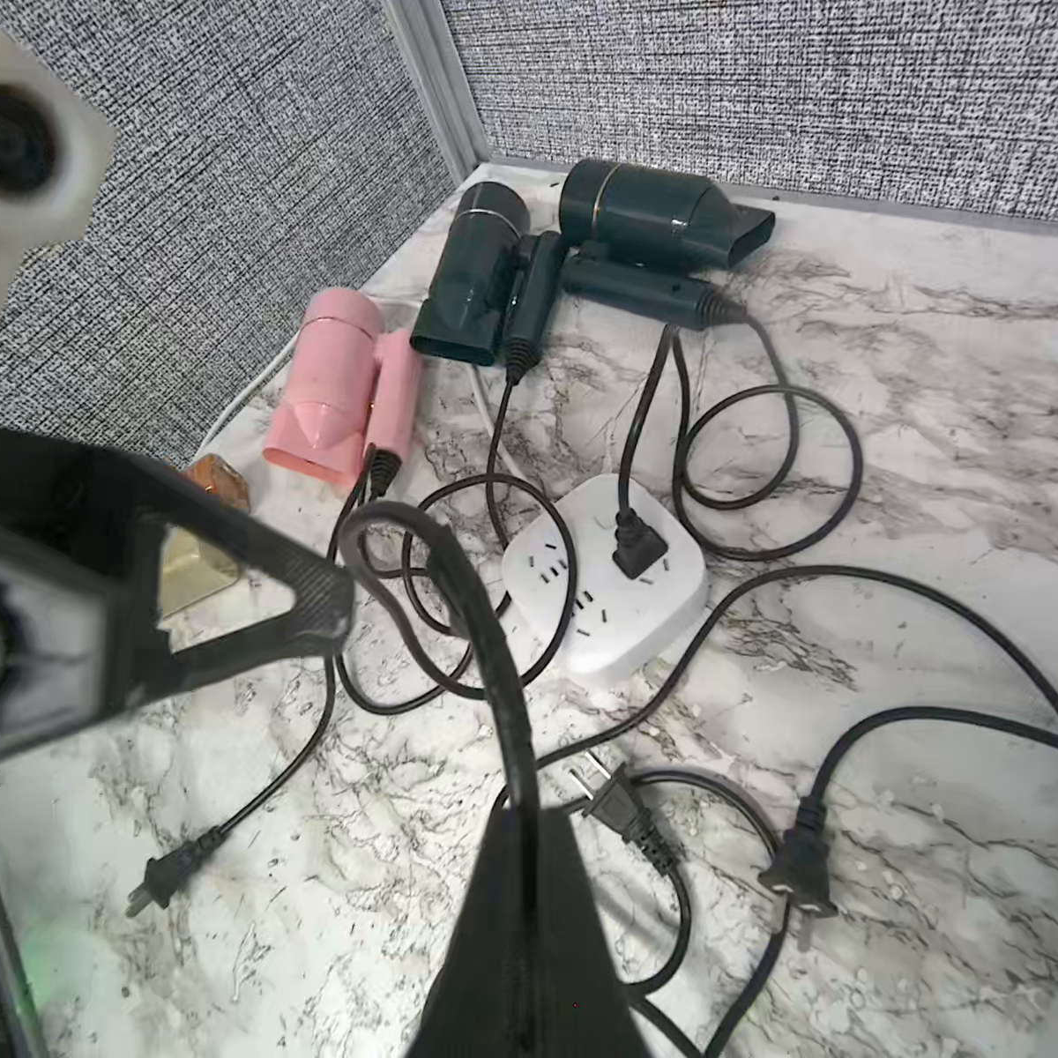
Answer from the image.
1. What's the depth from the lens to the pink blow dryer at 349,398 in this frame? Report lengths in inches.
Roughly 18.1 inches.
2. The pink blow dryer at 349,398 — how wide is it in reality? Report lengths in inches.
That'd be about 3.9 inches.
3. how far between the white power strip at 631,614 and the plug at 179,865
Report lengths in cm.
Looks like 29.5 centimeters.
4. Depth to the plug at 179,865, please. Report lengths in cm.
The plug at 179,865 sits about 34.3 centimeters away.
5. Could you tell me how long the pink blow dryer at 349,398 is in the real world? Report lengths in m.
About 0.154 meters.
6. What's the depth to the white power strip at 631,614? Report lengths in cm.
31.3 centimeters from the camera.
